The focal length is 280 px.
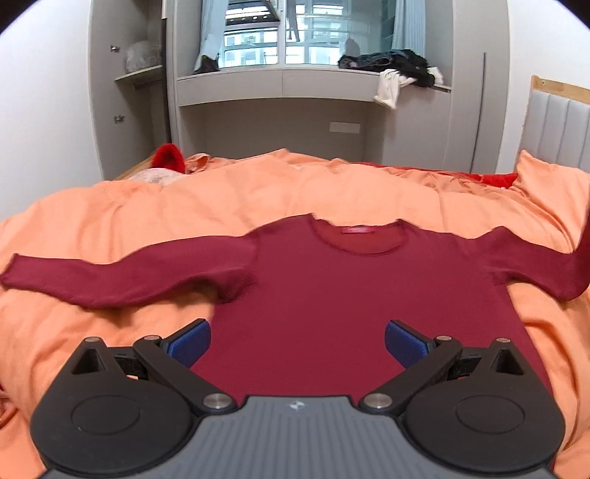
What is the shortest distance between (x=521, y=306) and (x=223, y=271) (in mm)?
418

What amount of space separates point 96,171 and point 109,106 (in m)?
0.474

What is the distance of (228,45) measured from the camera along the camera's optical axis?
1787 millimetres

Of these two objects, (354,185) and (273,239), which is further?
(354,185)

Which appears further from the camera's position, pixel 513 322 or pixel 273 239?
pixel 273 239

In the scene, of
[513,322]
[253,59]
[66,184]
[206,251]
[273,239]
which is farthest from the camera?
[253,59]

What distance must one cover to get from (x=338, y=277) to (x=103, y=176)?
1804 mm

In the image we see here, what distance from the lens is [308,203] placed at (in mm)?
557

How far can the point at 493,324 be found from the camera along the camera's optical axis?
260 mm

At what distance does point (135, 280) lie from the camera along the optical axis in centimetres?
34.2

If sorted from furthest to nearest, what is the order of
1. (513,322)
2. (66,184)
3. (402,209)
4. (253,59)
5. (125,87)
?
(253,59) > (125,87) > (66,184) > (402,209) > (513,322)

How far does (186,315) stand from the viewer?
0.317 meters

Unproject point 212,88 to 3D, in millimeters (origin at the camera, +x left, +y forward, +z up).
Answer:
(528, 1420, 1038)

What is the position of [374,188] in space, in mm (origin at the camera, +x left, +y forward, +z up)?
(-179, 617, 159)

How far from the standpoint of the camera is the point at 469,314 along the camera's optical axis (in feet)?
0.927

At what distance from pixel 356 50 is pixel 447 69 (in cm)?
100.0

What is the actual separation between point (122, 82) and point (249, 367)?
2.160 m

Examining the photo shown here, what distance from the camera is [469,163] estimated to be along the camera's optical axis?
5.576 ft

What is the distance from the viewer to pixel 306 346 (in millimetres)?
267

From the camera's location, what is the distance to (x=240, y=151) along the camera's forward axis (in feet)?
7.089

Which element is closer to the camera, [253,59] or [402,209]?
[402,209]

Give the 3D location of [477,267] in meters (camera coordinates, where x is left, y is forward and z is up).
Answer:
(-0.283, 0.365, -0.018)

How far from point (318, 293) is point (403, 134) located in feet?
5.494
